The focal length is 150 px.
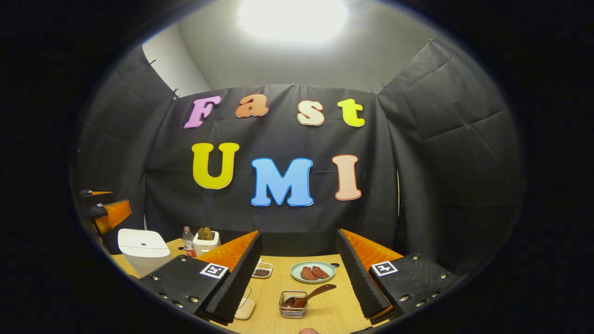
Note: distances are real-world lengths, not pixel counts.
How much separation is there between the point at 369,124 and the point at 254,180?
915mm

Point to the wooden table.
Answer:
[325,315]

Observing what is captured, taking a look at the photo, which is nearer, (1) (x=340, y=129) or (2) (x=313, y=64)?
(1) (x=340, y=129)

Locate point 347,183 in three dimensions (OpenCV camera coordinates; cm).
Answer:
(29.1, 9.0, 84.2)

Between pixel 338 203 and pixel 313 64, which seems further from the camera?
pixel 313 64

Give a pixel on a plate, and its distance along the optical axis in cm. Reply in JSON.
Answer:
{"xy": [313, 272], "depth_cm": 49.3}

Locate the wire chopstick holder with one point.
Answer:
(293, 305)

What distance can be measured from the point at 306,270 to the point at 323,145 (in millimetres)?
781

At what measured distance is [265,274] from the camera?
19.05 inches

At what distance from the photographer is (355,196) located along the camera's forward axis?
825 mm

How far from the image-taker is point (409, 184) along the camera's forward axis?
726mm

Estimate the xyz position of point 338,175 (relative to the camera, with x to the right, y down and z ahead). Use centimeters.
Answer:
(24.2, 3.5, 85.4)

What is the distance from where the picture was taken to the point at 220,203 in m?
0.768

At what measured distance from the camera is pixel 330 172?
0.857 metres

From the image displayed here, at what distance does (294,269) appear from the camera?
54.0cm

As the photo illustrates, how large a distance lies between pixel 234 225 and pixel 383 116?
54.10 inches

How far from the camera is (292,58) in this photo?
1.525 m

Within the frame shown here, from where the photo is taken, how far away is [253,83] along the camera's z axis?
2073 mm

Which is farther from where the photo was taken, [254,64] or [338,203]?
[254,64]

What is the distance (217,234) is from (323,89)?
4.506 feet

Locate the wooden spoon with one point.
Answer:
[309, 295]
